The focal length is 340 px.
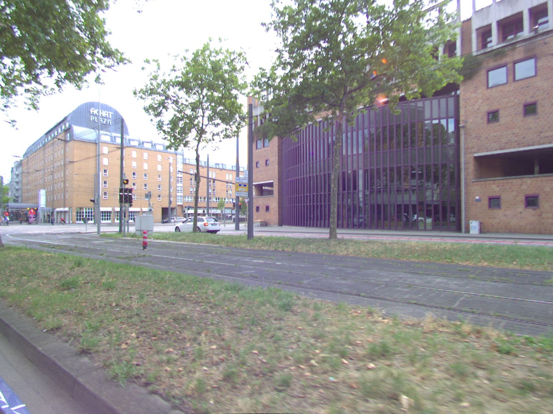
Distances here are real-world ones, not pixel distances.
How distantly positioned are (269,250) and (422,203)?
21284 mm

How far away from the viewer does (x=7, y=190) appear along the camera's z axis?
75281 millimetres

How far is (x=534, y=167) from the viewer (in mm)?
30639

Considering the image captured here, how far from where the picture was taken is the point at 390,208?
32.4 m

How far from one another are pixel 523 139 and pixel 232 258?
25215 mm

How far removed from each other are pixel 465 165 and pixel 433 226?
18.1 ft

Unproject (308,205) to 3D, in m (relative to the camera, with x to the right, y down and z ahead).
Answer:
(3.57, -0.14, 39.23)

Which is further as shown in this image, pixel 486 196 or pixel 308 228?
pixel 308 228

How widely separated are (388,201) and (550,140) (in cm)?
1225

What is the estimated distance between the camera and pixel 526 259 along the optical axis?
9.91 meters

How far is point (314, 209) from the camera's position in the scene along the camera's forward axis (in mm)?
38585

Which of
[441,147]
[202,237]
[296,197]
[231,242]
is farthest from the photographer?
[296,197]

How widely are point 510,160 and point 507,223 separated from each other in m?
7.03

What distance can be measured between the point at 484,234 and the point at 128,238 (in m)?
25.9

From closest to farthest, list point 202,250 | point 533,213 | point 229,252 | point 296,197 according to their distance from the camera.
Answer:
point 229,252 → point 202,250 → point 533,213 → point 296,197

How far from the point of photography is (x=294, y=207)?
42.5m

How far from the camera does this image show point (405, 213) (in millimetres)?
31751

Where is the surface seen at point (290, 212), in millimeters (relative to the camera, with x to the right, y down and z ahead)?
(1784, 679, 43737)

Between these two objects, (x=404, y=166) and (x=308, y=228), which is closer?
(x=404, y=166)

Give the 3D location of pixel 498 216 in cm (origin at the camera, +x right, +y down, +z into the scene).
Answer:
(1709, 68, 2729)

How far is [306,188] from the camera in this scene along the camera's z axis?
131 feet

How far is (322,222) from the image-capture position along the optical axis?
122 feet

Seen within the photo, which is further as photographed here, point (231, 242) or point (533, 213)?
point (533, 213)
